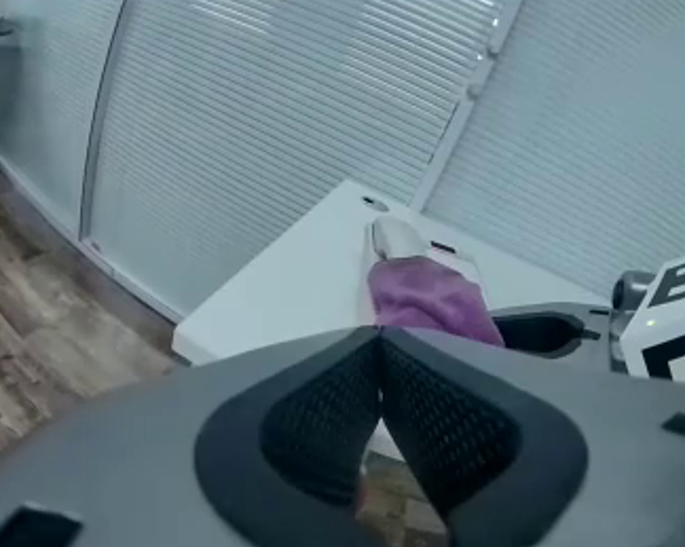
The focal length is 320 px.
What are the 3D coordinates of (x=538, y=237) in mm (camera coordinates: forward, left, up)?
(737, -497, 68)

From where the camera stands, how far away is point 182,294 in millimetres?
1127

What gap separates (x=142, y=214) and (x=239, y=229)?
0.40 metres

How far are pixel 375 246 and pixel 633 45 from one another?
0.82m

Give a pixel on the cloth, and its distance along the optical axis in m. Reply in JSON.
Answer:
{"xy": [428, 298], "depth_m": 0.232}

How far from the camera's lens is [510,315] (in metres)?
0.21

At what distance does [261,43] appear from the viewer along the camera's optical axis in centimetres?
66.5

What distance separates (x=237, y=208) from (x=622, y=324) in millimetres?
909

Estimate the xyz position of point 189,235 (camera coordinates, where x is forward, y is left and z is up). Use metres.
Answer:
(0.997, 0.490, 0.102)

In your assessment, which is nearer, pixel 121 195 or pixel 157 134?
pixel 157 134

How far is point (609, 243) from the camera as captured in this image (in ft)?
2.29

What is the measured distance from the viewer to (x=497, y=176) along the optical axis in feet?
2.26

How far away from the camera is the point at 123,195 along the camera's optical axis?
101.6 centimetres

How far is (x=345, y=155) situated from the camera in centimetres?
75.0

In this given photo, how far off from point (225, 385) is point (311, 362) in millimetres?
25

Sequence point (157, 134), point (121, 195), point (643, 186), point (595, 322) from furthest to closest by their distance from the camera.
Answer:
point (121, 195)
point (157, 134)
point (643, 186)
point (595, 322)

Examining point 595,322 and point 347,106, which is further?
point 347,106

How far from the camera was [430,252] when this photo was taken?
1.274ft
